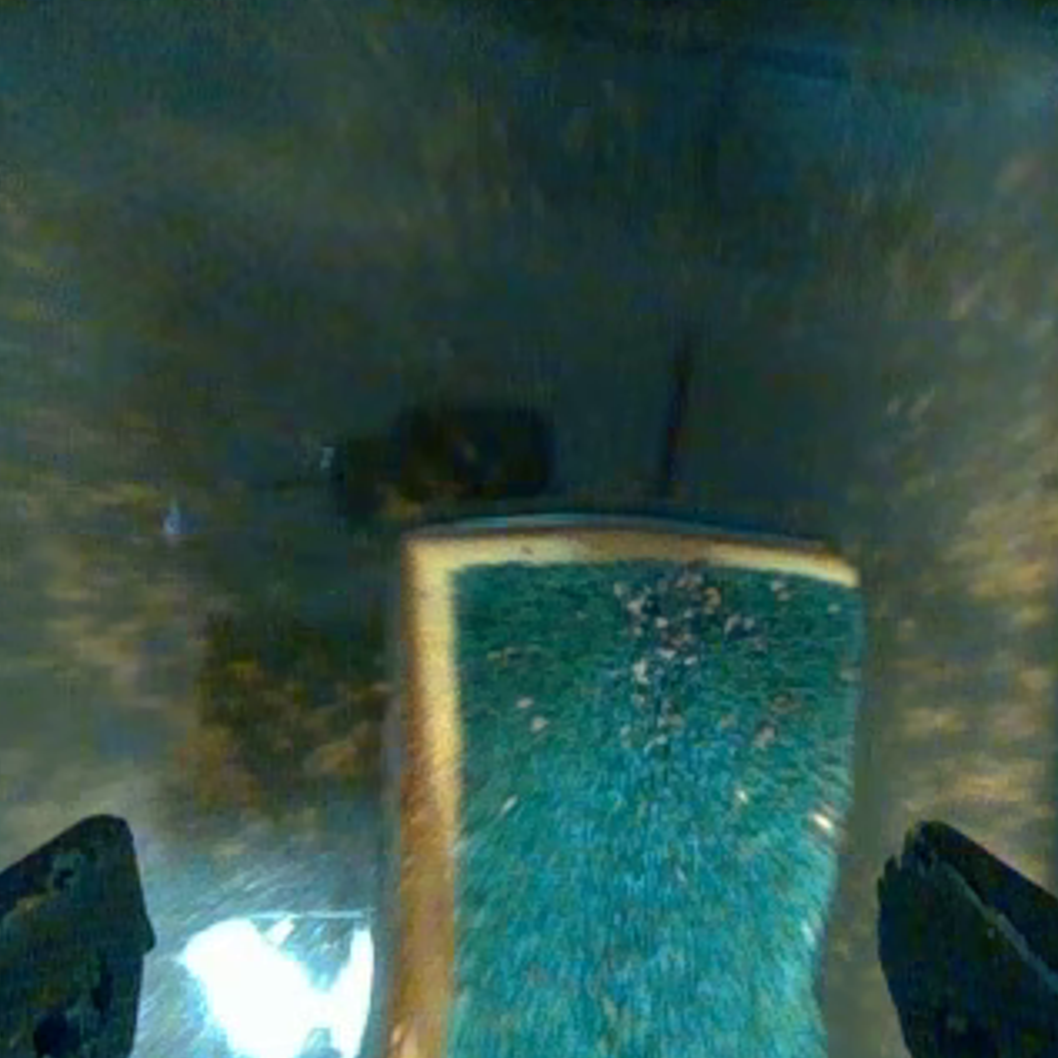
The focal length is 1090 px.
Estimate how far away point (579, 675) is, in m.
0.120
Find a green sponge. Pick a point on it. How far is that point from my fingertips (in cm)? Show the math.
Where the fingertips would meet: at (507, 879), depth ~ 9.5 cm
Green sponge: at (629, 649), depth ~ 12.1 cm
Forward = object depth - fingertip depth = 12.1 - 9.5 = 2.6 cm
Right of the fingertips ~ 1.3 cm
Down from the fingertips ~ -1.7 cm
Distance = sqrt(forward**2 + right**2 + down**2) = sqrt(2.6**2 + 1.3**2 + (-1.7)**2) = 3.4 cm
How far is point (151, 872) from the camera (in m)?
0.145
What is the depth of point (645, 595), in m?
0.121
